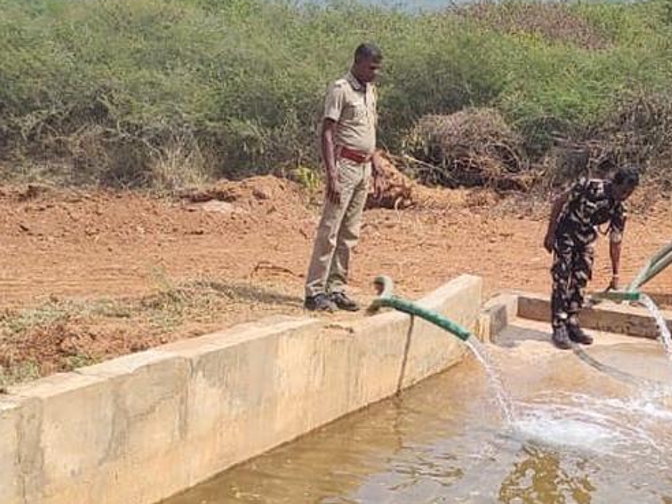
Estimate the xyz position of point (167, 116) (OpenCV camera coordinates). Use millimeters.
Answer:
(-2458, -1999, 18633)

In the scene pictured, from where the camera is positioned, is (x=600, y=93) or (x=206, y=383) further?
(x=600, y=93)

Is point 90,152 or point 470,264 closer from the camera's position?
point 470,264

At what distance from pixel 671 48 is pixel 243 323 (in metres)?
14.0

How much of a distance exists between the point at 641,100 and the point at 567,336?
909 cm

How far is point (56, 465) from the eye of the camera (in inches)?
221

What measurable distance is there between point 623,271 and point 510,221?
3.01 m

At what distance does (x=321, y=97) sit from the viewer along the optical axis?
18473 mm

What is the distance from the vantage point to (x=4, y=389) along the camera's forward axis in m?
5.66

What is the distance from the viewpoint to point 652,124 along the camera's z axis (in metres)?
17.8

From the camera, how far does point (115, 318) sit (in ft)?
26.8

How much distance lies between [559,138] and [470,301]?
8673mm

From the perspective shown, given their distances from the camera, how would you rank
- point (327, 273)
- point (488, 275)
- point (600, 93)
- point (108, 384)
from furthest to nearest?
point (600, 93), point (488, 275), point (327, 273), point (108, 384)

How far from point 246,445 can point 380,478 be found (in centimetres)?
77

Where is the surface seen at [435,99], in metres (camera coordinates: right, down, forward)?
(1.55, -2.39, 19.17)

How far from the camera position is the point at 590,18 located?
86.8 feet

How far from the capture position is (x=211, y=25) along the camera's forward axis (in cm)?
2137

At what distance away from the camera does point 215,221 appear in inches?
593

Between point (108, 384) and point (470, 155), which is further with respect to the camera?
point (470, 155)

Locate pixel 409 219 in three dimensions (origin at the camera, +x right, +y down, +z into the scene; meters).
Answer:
(0.96, -0.43, 16.11)

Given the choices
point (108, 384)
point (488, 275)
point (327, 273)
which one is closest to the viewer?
point (108, 384)

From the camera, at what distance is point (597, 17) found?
26593mm

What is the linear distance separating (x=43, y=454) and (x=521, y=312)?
245 inches
